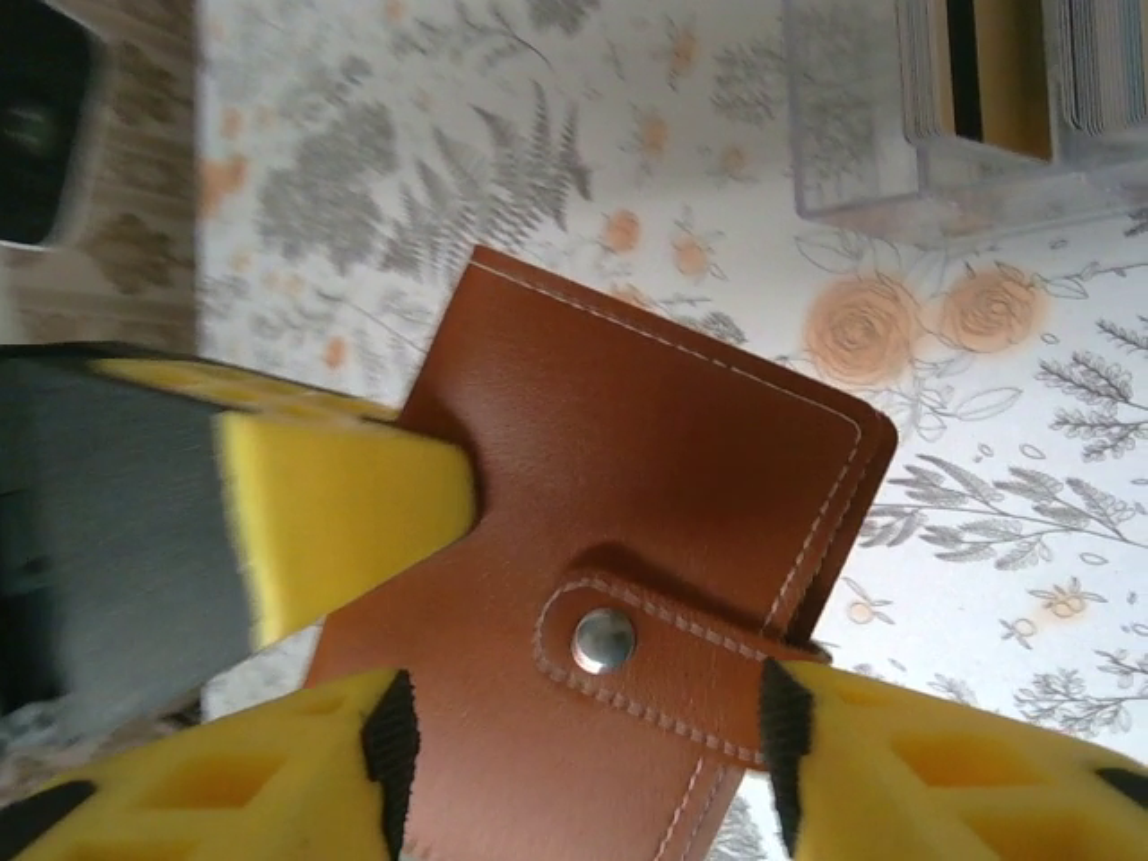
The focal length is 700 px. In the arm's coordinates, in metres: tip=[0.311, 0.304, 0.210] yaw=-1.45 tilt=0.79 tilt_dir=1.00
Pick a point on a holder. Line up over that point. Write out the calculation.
Holder: pixel (646, 485)
Spot straight below the gripper: (678, 654)
Offset right in the picture ≈ -0.005 m
Offset up in the picture ≈ 0.027 m
Picture right, in the arm's axes = (cos(yaw), sin(yaw)) = (cos(-1.45), sin(-1.45)) = (0.121, -0.993)
Picture up, in the arm's axes = (-sin(yaw), cos(yaw)) = (0.993, 0.121)
Move = offset right · picture right + offset up · picture up = -0.005 · (0.121, -0.993) + 0.027 · (0.993, 0.121) = (0.026, 0.008) m
Target = tip + move = (0.311, 0.304) + (0.026, 0.008) = (0.337, 0.312) m
Length of the move = √(0.026² + 0.008²) = 0.027 m
Lined up to begin with (within 0.02 m)? 0.027 ≥ 0.02, so no
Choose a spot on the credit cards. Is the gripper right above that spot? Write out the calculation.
Credit cards: pixel (978, 81)
Spot straight below the gripper: (678, 654)
Offset right in the picture ≈ 0.031 m
Offset up in the picture ≈ 0.132 m
Picture right, in the arm's axes = (cos(yaw), sin(yaw)) = (cos(-1.45), sin(-1.45)) = (0.121, -0.993)
Picture up, in the arm's axes = (-sin(yaw), cos(yaw)) = (0.993, 0.121)
Move = offset right · picture right + offset up · picture up = 0.031 · (0.121, -0.993) + 0.132 · (0.993, 0.121) = (0.135, -0.015) m
Target = tip + move = (0.311, 0.304) + (0.135, -0.015) = (0.446, 0.289) m
Length of the move = √(0.135² + (-0.015)²) = 0.136 m
Lined up (within 0.02 m)? 0.136 ≥ 0.02, so no
